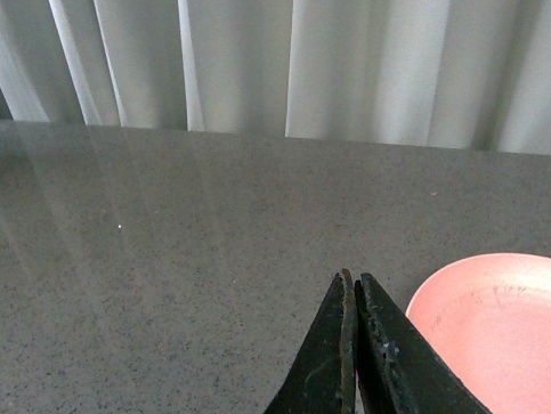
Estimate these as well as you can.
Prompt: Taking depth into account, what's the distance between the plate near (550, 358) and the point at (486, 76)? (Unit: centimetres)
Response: Approximately 36.6 cm.

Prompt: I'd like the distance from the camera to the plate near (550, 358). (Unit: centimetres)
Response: Approximately 34.3 cm.

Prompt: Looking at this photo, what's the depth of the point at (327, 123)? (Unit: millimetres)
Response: Approximately 656 mm.

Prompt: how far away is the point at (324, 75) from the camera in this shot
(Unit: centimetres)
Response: Approximately 60.6 cm.

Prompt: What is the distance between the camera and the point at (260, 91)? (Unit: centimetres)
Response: Approximately 65.8 cm.

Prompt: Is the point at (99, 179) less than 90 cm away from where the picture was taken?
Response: Yes.

